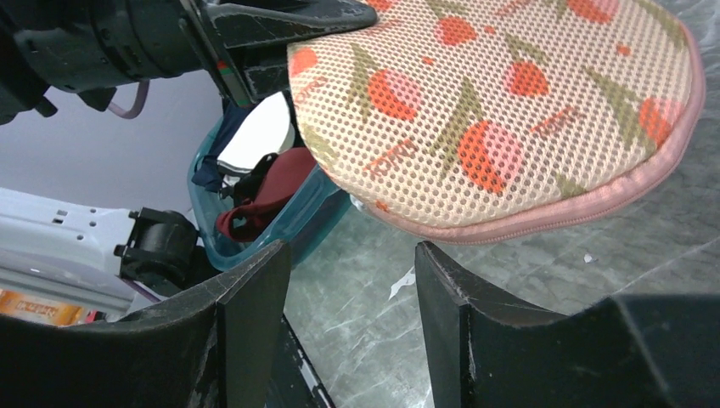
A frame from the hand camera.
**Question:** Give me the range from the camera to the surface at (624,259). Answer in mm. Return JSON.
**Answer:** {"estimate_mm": 239}

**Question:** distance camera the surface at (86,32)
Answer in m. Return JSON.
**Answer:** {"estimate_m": 0.206}

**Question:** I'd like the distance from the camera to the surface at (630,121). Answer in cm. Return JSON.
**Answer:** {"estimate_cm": 13.0}

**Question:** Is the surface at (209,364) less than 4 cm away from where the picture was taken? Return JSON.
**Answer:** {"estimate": false}

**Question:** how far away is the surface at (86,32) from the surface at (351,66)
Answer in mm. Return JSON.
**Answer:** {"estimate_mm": 162}

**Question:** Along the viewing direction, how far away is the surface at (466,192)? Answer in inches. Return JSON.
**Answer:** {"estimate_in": 5.1}

